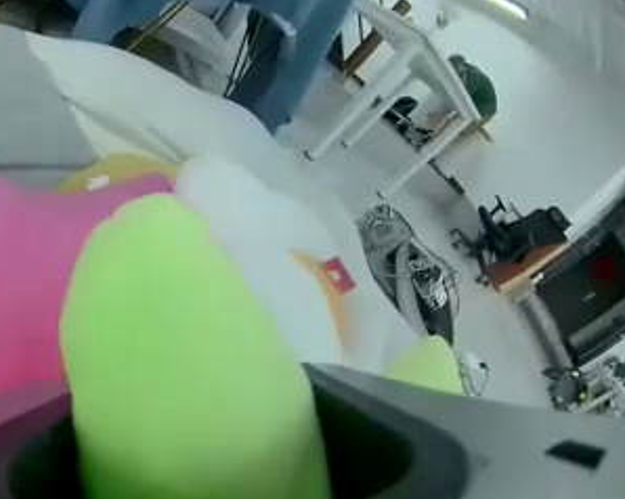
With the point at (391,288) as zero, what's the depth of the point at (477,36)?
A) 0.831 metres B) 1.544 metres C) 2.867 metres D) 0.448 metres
C
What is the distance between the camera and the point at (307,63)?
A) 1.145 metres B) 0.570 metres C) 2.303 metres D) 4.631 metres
B
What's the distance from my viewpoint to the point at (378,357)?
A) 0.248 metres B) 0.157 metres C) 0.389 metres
C
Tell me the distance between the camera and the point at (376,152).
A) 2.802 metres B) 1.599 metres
A
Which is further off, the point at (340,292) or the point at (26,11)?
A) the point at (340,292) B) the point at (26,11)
B
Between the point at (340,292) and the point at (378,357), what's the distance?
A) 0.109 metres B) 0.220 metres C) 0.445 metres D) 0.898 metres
A
